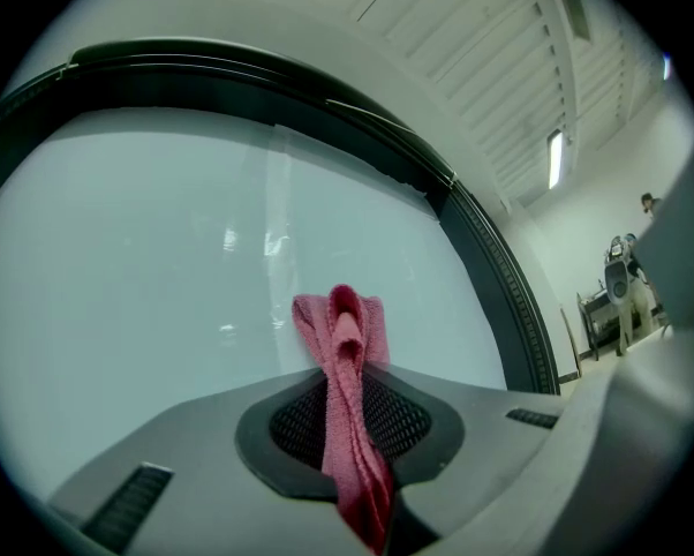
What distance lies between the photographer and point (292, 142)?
222 mm

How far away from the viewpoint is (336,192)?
212 millimetres

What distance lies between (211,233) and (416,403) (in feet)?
0.51

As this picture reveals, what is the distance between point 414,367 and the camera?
0.14m

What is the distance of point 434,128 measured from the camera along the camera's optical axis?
1.10m

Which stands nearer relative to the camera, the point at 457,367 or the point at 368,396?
the point at 368,396

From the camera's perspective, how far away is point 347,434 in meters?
0.08

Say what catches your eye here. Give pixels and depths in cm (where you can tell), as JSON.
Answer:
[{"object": "cloth", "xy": [342, 345], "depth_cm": 9.3}, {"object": "person", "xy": [647, 204]}, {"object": "glass", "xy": [148, 252]}]

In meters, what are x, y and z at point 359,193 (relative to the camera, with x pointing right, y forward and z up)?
(0.018, 0.245, 0.127)

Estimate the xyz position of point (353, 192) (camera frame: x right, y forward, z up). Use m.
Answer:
(0.009, 0.238, 0.125)

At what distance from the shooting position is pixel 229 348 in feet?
0.27

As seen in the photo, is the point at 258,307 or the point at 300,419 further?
the point at 258,307

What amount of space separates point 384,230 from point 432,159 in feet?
0.92

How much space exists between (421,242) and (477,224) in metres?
0.20

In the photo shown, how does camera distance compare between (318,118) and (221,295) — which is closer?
(221,295)

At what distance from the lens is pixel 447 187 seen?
386 mm

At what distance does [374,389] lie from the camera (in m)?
0.08

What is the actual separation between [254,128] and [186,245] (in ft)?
0.74
